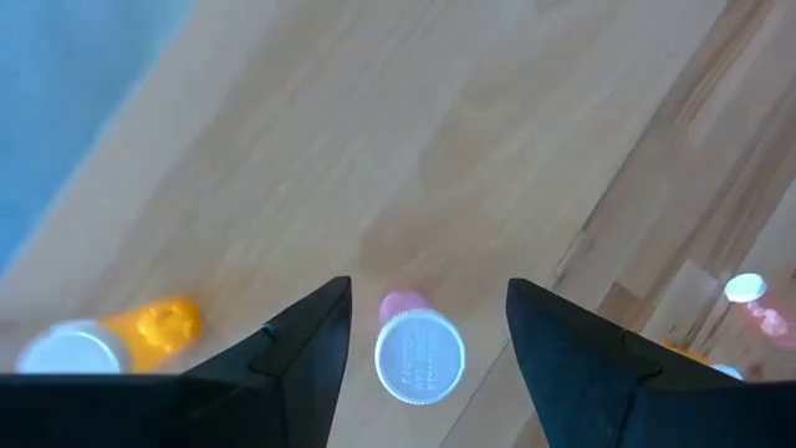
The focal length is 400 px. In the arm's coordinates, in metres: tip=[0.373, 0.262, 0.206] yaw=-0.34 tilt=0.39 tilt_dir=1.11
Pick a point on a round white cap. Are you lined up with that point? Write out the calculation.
Round white cap: at (744, 290)
Going straight down, the gripper lands at: (416, 276)
Error right in the picture: about 0.295 m
Error up in the picture: about -0.027 m
Picture right, in the arm's axes = (cos(yaw), sin(yaw)) = (cos(-0.34), sin(-0.34)) = (0.943, -0.333)
Picture up, in the arm's axes = (-sin(yaw), cos(yaw)) = (0.333, 0.943)
Move = error right * picture right + error up * picture up = 0.295 * (0.943, -0.333) + (-0.027) * (0.333, 0.943) = (0.269, -0.124) m
Target = tip + move = (0.373, 0.262) + (0.269, -0.124) = (0.642, 0.138) m
Length of the move = sqrt(0.269^2 + (-0.124)^2) = 0.296 m
Lined up (within 0.02 m)? 0.296 >= 0.02, so no
